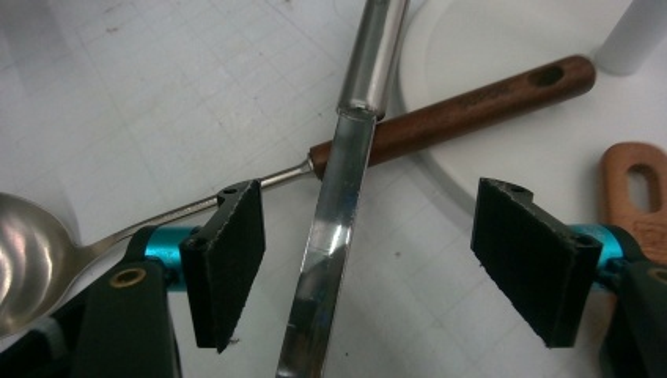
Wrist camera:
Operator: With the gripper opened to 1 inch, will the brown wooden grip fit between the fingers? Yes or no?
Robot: Yes.
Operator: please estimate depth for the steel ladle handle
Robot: 6.1 inches.
